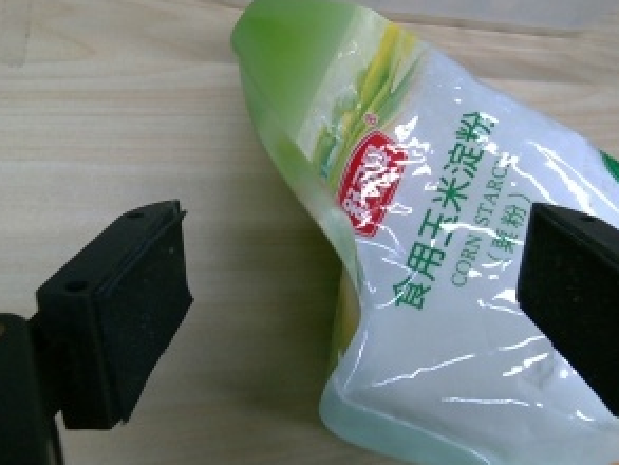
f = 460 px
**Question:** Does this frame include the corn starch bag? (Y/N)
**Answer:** Y

